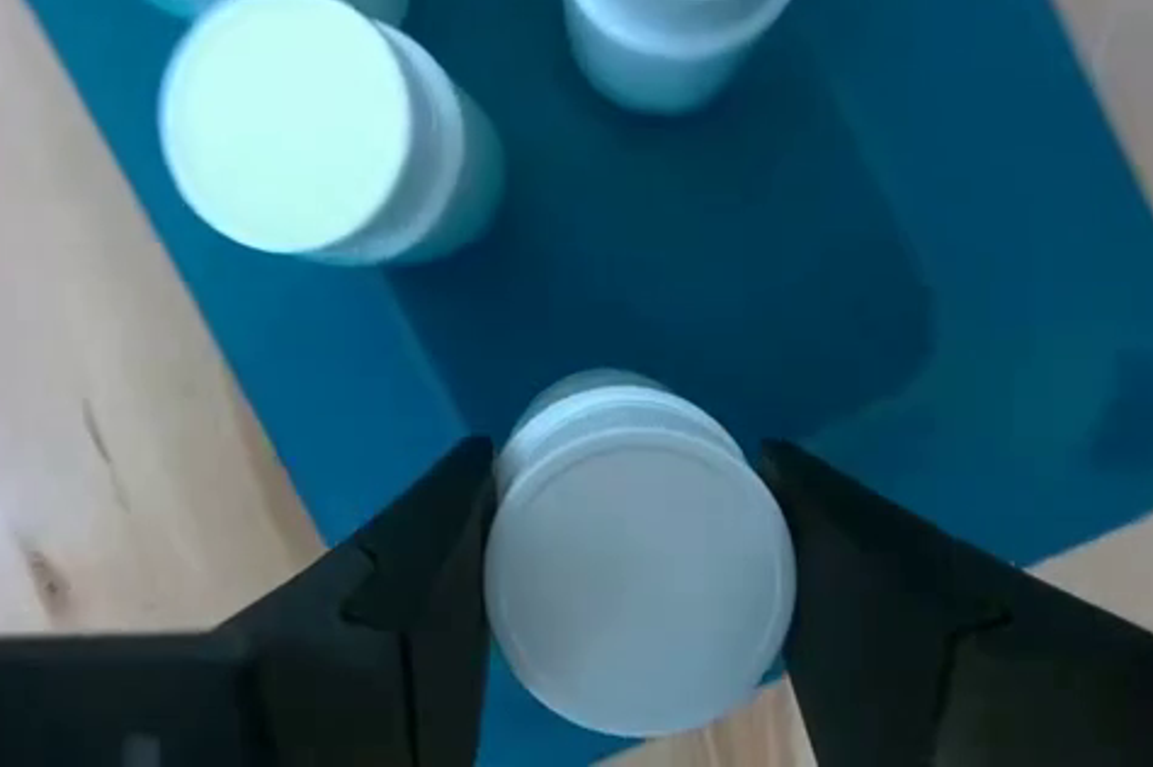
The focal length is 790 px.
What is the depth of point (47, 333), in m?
0.187
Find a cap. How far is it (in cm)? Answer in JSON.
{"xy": [639, 498], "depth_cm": 8.6}
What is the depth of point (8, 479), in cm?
19.1
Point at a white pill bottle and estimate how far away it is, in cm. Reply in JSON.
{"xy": [639, 554], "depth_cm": 8.6}
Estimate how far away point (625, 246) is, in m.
0.176
